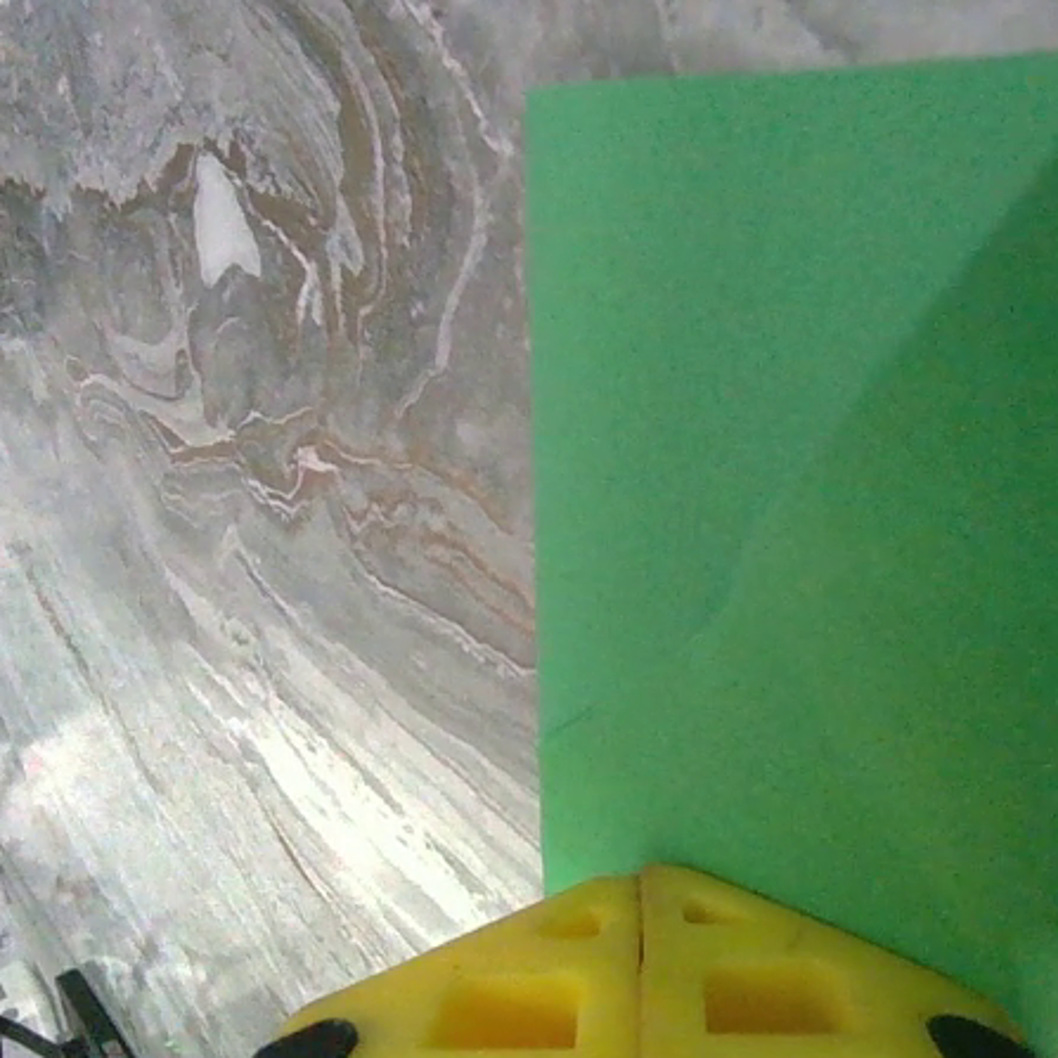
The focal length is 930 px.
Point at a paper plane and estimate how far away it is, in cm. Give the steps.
Pixel: (938, 592)
Endpoints: (957, 65), (957, 976)
Size in the image = 976 - 65 = 911 px
True size ≈ 6.1 cm
Depth = focal length · true size / size in the image = 930 · 6.1 / 911 = 6.2 cm
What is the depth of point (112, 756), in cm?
27.4
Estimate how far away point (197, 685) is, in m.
0.19
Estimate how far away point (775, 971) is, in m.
0.07
